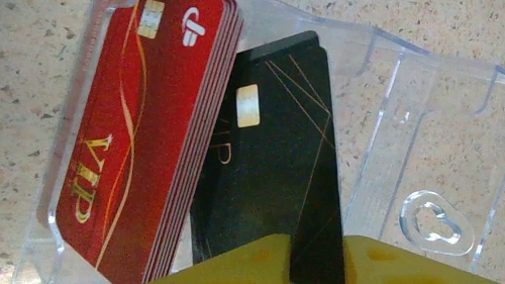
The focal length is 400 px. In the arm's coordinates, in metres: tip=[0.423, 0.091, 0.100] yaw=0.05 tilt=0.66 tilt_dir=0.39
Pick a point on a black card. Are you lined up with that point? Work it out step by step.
Black card: pixel (275, 164)
Where the gripper would land if lowered straight down: (317, 254)
Offset right in the image: about -0.002 m
Offset up in the image: about 0.018 m
Image right, in the arm's axes = (cos(yaw), sin(yaw)) = (cos(0.05), sin(0.05)) = (0.999, 0.050)
Image up, in the arm's axes = (-sin(yaw), cos(yaw)) = (-0.050, 0.999)
Move = offset right * image right + offset up * image up = -0.002 * (0.999, 0.050) + 0.018 * (-0.050, 0.999) = (-0.003, 0.018) m
New position = tip + move = (0.423, 0.091) + (-0.003, 0.018) = (0.420, 0.109) m
Length of the move = sqrt((-0.003)^2 + 0.018^2) = 0.018 m
Lined up (within 0.02 m)? 0.018 < 0.02, so yes
